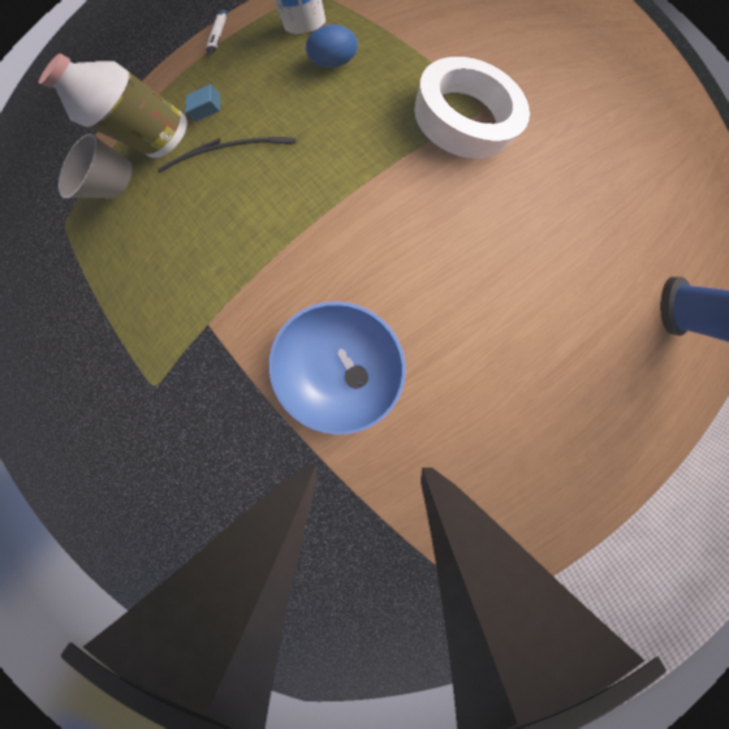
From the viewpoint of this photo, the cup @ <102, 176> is 193 mm away.
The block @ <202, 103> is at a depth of 200 mm.
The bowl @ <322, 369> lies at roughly 298 mm from the camera.
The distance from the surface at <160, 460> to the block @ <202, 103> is 1461 mm.
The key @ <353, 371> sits 293 mm from the camera.
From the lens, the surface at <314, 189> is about 255 mm away.
